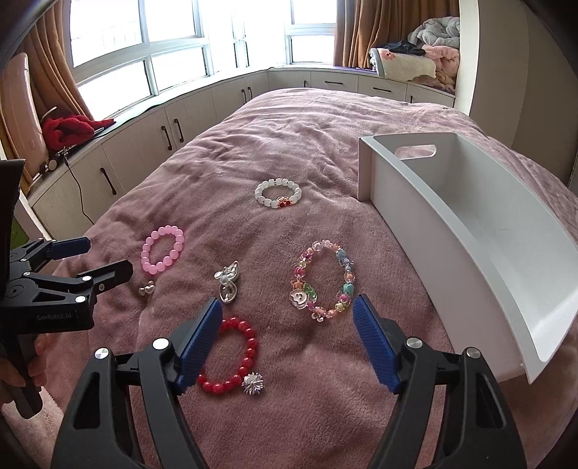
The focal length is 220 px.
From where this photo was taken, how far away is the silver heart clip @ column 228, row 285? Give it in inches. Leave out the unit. 8.7
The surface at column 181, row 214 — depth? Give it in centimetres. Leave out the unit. 29.6
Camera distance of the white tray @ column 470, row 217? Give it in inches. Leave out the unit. 9.8
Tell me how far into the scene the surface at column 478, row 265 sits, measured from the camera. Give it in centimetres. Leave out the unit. 10.3
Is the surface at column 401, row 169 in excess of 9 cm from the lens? Yes
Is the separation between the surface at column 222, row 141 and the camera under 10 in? No
